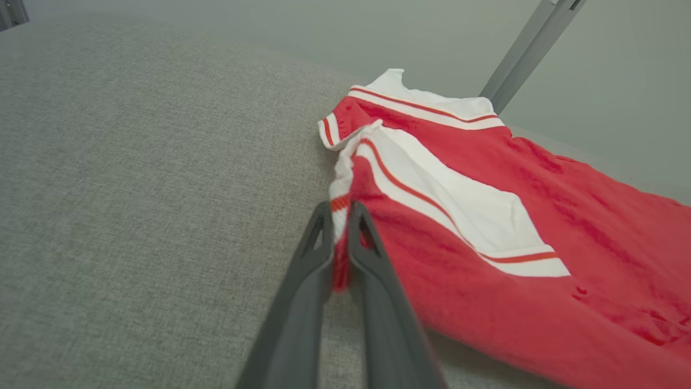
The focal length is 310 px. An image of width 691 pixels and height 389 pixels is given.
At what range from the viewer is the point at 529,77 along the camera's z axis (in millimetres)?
627

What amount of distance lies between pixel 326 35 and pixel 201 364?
1.951ft

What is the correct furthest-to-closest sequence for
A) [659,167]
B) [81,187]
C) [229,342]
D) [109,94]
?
1. [659,167]
2. [109,94]
3. [81,187]
4. [229,342]

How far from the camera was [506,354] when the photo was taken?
14.0 cm

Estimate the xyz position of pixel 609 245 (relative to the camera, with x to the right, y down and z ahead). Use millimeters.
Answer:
(202, 39, 239)

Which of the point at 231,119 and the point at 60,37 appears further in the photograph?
the point at 60,37

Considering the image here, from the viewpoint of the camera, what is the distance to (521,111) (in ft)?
2.243

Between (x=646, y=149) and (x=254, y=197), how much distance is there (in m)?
0.931

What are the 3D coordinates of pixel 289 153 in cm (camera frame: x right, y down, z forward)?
(-3.8, -2.9, 21.0)

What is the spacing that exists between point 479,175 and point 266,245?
0.582 ft

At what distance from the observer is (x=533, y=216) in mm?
236

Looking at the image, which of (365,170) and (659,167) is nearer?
(365,170)

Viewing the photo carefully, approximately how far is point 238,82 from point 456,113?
207mm

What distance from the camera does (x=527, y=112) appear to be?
2.245 ft

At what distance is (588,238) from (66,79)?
1.336ft

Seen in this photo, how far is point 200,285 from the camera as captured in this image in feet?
0.448

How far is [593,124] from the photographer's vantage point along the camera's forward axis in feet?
2.256

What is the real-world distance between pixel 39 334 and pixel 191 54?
24.5 centimetres

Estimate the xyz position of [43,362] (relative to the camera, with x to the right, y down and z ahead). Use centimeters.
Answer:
(-11.3, 6.3, 10.2)

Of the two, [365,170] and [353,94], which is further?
[353,94]

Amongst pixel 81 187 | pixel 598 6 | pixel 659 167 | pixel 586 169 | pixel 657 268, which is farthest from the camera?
pixel 659 167

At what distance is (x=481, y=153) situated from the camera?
27.4 centimetres

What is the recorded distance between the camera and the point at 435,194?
174 millimetres
